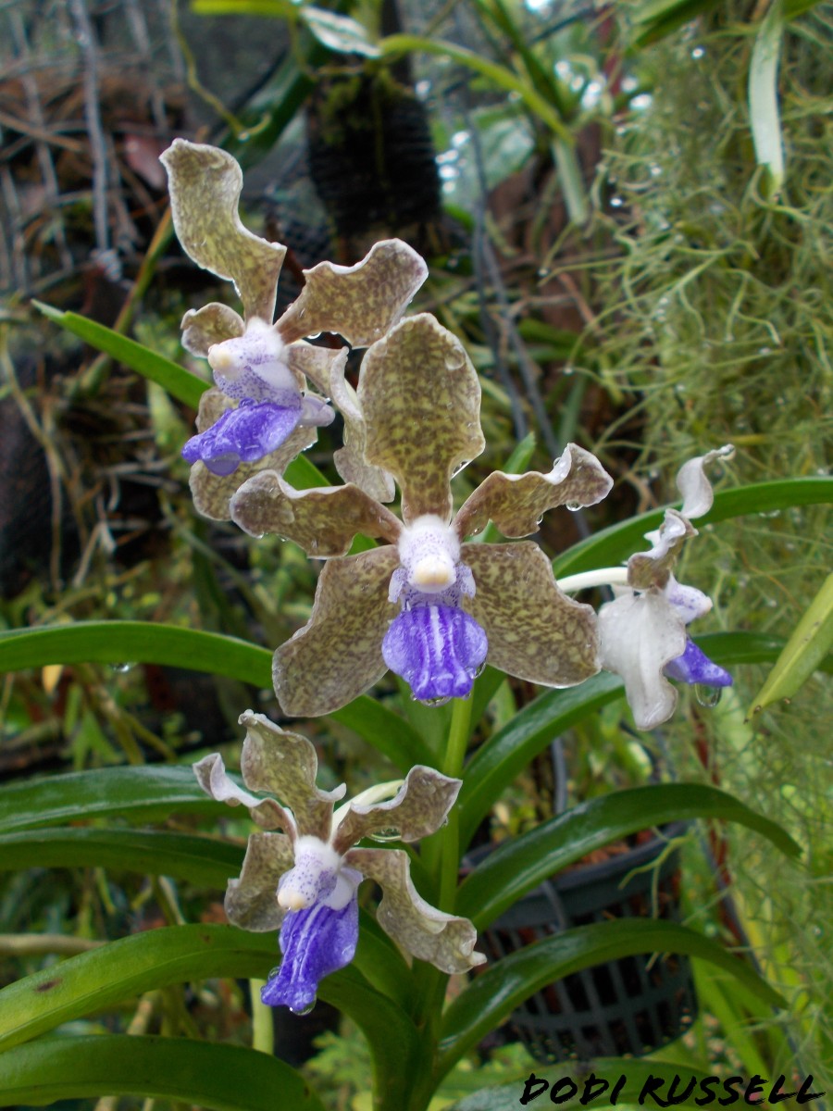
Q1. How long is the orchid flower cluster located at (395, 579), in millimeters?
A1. 133 mm.

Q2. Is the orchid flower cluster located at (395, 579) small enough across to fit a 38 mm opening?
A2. No.

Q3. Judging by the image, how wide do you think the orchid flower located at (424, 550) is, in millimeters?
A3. 57 mm.

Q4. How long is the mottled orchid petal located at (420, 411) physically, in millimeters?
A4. 29 mm.

